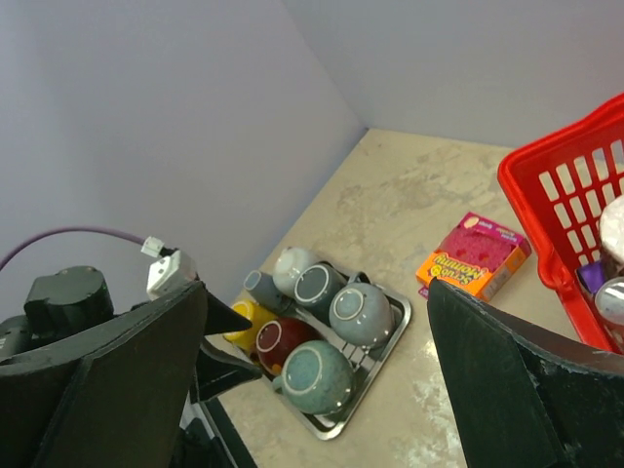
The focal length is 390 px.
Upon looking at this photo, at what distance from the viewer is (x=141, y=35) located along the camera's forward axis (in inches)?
26.38

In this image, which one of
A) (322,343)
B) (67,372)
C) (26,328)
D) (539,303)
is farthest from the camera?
(322,343)

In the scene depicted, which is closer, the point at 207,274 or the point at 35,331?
the point at 35,331

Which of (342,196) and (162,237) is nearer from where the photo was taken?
(162,237)

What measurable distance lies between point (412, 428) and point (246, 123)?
0.66m

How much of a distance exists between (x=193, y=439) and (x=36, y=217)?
1.594 feet

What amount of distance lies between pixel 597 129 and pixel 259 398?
0.64 m

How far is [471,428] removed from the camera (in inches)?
4.15

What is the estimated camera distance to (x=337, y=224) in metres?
0.84

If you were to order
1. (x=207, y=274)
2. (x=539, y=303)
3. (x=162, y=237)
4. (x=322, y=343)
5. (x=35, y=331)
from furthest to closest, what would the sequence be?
(x=207, y=274) > (x=162, y=237) > (x=322, y=343) > (x=539, y=303) > (x=35, y=331)

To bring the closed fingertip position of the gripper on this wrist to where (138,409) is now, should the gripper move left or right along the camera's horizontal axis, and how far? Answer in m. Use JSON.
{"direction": "left", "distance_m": 0.043}

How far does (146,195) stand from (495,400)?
77.8 centimetres

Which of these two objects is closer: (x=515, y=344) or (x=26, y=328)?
(x=515, y=344)

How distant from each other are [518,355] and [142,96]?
77.6 centimetres

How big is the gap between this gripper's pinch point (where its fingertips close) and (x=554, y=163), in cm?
33.2

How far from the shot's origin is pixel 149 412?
99mm

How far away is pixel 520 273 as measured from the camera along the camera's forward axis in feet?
1.80

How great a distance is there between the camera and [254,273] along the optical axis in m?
0.77

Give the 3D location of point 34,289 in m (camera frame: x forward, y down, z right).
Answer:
(0.366, 0.047, -0.275)

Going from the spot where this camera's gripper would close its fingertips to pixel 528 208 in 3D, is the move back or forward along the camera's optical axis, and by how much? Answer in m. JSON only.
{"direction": "forward", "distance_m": 0.178}

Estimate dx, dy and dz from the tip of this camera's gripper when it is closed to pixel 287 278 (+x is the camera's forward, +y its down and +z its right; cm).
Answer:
(56.3, 5.3, -5.9)

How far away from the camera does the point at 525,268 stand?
1.804 feet

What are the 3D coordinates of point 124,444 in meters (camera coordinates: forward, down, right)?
(0.087, 0.047, -0.045)

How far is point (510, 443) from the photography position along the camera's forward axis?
8.4 centimetres

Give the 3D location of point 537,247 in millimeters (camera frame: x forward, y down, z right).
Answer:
(305, 6, 175)

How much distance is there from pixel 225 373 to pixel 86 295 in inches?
6.68

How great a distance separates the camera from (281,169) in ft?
2.96
